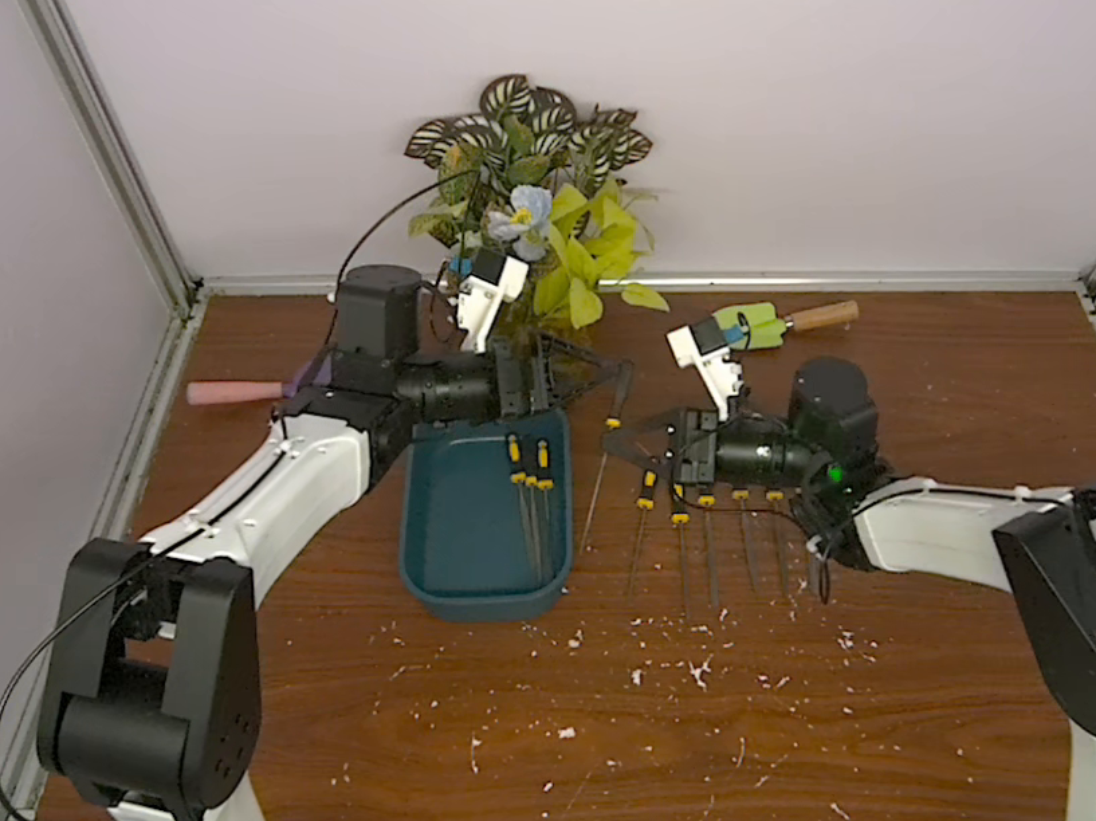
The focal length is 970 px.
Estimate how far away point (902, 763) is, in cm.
86.7
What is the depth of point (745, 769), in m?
0.858
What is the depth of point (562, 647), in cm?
93.2
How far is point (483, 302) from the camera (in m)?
0.814
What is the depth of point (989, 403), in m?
1.132
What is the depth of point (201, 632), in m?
0.480
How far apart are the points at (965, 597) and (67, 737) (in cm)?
80.3
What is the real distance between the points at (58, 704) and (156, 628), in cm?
5.8
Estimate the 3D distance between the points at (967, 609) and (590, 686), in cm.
38.3
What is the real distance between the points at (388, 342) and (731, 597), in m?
0.449
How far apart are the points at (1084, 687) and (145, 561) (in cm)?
51.3
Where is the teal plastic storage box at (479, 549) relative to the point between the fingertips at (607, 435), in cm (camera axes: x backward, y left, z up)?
-14.1, 12.8, -12.6
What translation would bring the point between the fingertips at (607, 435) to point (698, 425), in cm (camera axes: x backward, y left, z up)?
3.0, -7.7, 1.0
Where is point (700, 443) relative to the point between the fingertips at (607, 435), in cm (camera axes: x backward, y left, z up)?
5.8, -7.6, -0.3
